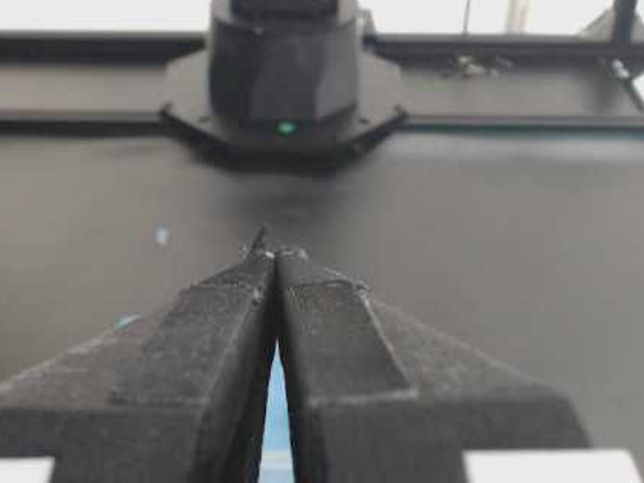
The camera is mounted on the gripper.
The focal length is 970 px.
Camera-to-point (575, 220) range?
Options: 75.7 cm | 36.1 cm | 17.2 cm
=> 75.7 cm
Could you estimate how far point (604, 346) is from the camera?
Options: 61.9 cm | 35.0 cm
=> 61.9 cm
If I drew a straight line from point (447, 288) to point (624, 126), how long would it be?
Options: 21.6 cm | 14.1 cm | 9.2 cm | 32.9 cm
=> 32.9 cm
